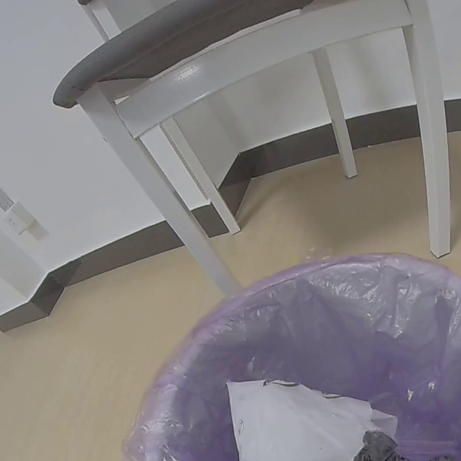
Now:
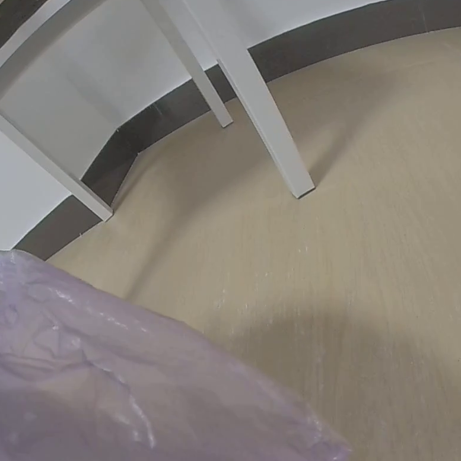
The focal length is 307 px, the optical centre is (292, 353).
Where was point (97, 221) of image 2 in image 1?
[223, 232]
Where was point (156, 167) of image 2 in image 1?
[281, 196]
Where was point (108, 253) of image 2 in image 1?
[245, 263]
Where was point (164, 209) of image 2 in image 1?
[306, 237]
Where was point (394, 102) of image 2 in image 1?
out of view
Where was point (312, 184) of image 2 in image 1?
[449, 248]
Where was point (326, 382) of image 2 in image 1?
out of view
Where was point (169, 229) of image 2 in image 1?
[317, 256]
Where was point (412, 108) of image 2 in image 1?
out of view
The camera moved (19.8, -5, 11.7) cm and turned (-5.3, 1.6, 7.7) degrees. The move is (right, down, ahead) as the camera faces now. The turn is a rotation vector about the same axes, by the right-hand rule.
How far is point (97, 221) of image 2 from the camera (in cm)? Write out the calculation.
In image 1: (223, 232)
Lens distortion: too large to triangulate
Depth ≈ 59.9 cm
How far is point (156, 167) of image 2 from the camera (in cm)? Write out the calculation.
In image 1: (281, 196)
Lens distortion: too large to triangulate
Depth ≈ 60.1 cm
